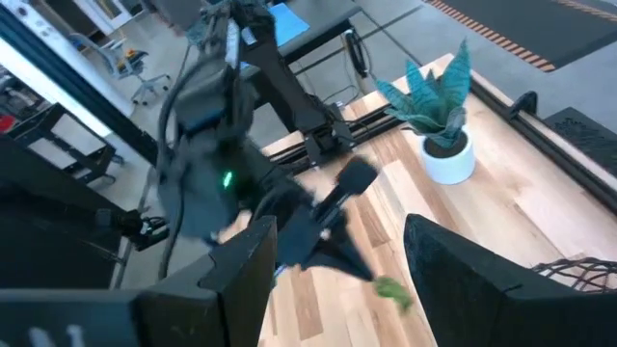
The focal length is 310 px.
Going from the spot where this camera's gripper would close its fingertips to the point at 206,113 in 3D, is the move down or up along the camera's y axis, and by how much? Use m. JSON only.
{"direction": "up", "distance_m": 0.077}

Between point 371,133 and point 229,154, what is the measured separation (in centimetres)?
57.8

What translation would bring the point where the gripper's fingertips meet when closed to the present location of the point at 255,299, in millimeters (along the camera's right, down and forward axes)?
(-25, 13, -30)

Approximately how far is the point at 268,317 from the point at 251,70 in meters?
0.78

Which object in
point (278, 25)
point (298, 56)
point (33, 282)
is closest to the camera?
point (298, 56)

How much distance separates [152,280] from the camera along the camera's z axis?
2.12m

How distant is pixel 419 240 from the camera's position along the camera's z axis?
0.304ft

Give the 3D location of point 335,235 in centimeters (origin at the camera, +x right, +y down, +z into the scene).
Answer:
(2.3, 6.0, 31.8)

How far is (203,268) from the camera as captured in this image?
0.07m

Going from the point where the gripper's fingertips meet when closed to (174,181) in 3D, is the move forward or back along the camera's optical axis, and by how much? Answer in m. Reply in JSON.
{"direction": "forward", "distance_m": 0.141}

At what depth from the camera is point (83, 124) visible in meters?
3.35

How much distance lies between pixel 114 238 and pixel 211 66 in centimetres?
270.4

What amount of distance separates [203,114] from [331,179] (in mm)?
512

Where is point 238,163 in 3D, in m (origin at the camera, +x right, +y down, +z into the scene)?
(-0.066, -0.012, 0.278)

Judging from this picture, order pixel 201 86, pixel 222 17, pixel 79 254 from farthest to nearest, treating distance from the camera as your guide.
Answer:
pixel 79 254, pixel 222 17, pixel 201 86

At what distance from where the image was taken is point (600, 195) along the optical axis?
478 millimetres

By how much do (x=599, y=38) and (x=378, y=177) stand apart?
2049 millimetres

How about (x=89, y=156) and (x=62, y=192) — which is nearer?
(x=62, y=192)

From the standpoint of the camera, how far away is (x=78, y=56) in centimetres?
395.3

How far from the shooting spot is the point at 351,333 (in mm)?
521

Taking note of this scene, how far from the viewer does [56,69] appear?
54.8 centimetres

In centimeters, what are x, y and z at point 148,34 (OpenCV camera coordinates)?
(-269.1, -234.8, 507.6)

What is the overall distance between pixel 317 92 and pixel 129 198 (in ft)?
6.83

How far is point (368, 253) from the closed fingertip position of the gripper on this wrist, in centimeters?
51.8

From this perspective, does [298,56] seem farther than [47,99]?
No

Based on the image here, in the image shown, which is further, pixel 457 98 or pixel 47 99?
pixel 47 99

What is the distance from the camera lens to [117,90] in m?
4.48
